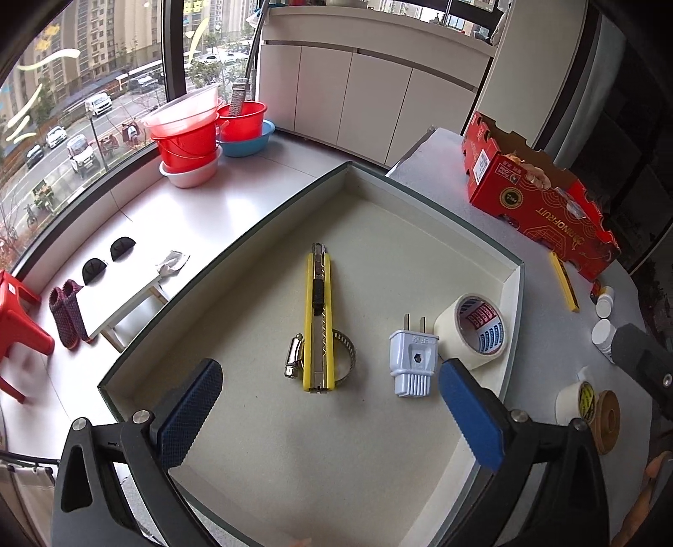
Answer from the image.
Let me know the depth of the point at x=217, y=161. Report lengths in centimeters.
105.5 cm
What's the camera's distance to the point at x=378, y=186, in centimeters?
23.8 cm
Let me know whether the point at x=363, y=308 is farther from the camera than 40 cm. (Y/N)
N
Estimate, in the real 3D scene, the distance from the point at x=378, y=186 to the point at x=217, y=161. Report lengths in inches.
44.4 in
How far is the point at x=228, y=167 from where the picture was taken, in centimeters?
113.7 cm
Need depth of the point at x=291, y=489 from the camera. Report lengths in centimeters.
11.3 cm
